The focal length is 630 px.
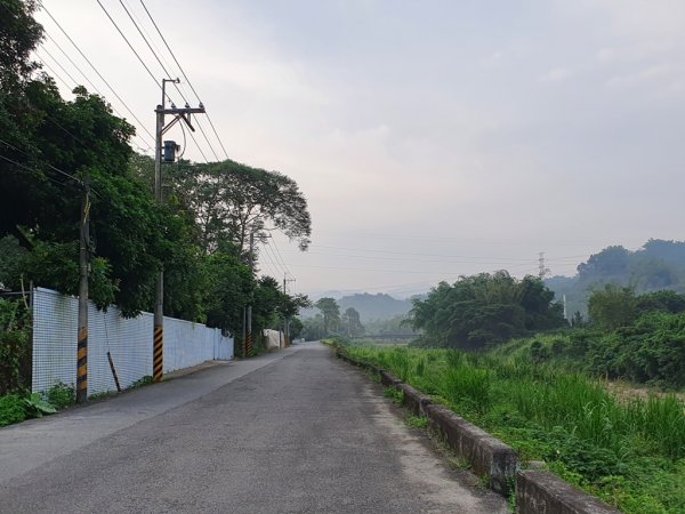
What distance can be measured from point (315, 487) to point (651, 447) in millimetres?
3768

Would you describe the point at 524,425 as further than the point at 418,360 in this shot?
No

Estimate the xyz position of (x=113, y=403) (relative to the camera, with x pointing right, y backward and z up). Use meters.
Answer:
(-5.16, -14.12, -3.31)

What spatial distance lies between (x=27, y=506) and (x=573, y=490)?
4499mm

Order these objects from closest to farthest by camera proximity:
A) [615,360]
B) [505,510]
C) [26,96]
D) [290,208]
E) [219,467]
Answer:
1. [505,510]
2. [219,467]
3. [26,96]
4. [615,360]
5. [290,208]

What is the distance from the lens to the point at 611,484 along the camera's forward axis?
16.7 ft

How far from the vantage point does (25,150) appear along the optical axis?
1450cm

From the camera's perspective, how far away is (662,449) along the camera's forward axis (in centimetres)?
687

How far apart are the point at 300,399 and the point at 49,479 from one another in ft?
26.7

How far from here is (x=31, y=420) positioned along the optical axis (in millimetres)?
11195

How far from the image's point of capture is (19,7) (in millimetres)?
13859

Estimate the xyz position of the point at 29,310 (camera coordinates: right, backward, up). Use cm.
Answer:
(-626, -1252, -106)

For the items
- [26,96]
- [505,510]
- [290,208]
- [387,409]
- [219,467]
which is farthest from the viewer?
[290,208]

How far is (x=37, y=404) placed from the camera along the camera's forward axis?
11.8 m

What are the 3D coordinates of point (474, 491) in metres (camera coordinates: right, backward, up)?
(1.24, -5.89, -2.21)

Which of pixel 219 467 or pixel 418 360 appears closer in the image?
pixel 219 467

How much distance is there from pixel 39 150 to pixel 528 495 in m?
14.2

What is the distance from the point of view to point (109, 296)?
1580cm

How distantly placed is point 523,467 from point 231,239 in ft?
141

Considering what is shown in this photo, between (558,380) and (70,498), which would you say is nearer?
(70,498)

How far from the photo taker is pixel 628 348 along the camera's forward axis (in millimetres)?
34406

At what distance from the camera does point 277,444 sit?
27.2ft

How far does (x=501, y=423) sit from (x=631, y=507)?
401 centimetres
